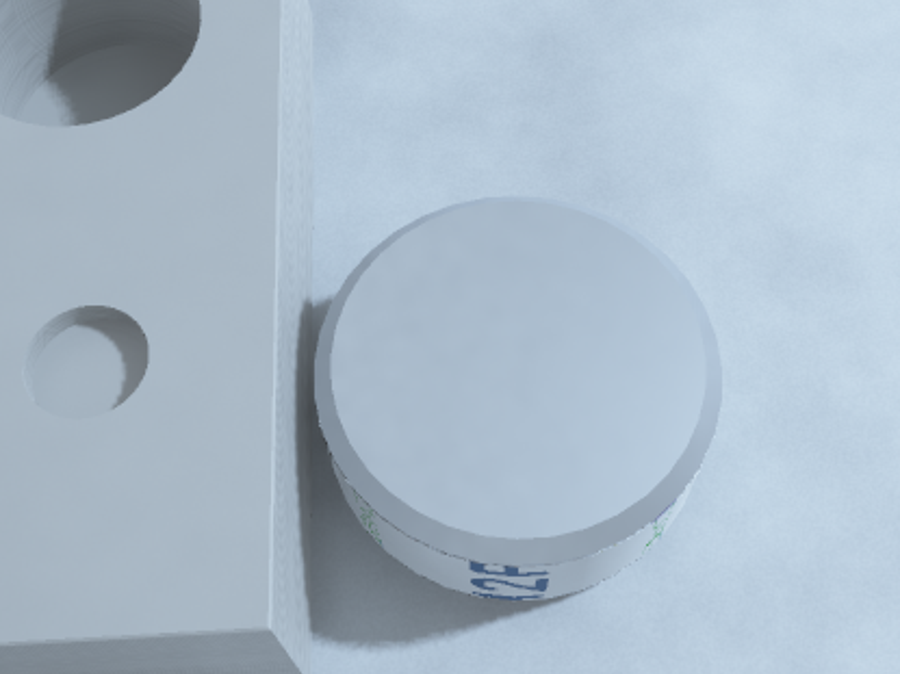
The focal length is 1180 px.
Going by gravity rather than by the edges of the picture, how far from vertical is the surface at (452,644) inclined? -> approx. 90°
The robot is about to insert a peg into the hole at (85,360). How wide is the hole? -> approx. 2.4 cm
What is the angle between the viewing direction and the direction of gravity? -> approx. 27°
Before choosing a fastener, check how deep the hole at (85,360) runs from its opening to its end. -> approx. 0.6 cm
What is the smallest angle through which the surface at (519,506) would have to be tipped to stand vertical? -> approx. 90°
